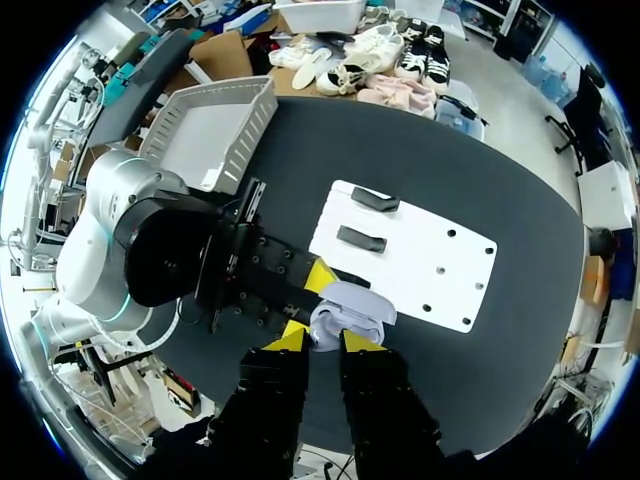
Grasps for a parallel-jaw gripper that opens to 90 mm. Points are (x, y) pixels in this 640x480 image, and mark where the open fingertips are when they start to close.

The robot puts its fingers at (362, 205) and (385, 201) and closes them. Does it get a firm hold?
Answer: No

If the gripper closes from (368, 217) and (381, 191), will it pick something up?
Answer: Yes

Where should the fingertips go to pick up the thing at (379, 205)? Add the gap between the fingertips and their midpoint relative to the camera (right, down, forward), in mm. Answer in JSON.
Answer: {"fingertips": [[369, 216], [378, 190]], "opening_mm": 43, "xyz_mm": [73, -71, 300]}

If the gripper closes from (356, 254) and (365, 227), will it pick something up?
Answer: Yes

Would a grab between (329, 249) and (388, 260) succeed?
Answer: No

